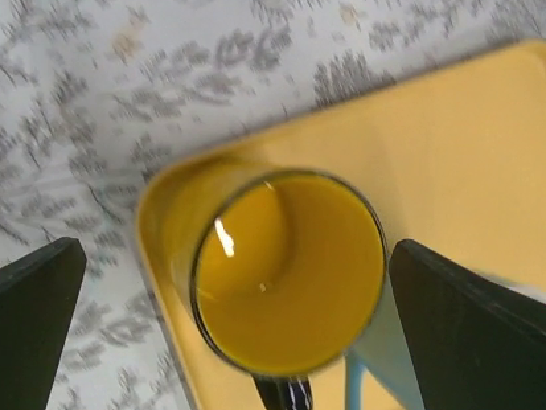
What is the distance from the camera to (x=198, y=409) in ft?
0.95

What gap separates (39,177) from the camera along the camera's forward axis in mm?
250

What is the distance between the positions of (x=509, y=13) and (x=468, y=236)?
0.15 metres

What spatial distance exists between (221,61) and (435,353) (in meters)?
0.20

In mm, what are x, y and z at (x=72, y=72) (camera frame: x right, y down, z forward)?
(-100, -66, 248)

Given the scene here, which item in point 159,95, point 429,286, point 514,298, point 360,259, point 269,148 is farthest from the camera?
point 269,148

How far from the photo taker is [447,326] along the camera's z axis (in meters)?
0.11

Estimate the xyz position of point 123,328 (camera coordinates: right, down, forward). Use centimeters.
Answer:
(-8.1, 6.7, 27.7)

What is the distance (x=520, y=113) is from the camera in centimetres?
35.5

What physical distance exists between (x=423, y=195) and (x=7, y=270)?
273mm

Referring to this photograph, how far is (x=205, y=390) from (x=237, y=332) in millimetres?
70

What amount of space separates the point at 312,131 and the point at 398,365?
134mm

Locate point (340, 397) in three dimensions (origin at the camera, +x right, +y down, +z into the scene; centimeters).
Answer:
(4.2, 12.2, 33.2)

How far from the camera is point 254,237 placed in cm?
29.0

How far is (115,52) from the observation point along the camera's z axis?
254 millimetres

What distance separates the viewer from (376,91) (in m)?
0.31

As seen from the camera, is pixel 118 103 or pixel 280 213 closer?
pixel 118 103

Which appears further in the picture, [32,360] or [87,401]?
[87,401]

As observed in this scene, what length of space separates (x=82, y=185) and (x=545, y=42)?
0.31m

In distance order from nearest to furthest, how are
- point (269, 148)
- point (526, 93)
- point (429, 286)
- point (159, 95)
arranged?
point (429, 286)
point (159, 95)
point (269, 148)
point (526, 93)

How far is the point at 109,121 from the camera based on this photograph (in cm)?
25.8

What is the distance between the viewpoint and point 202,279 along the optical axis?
0.28 meters
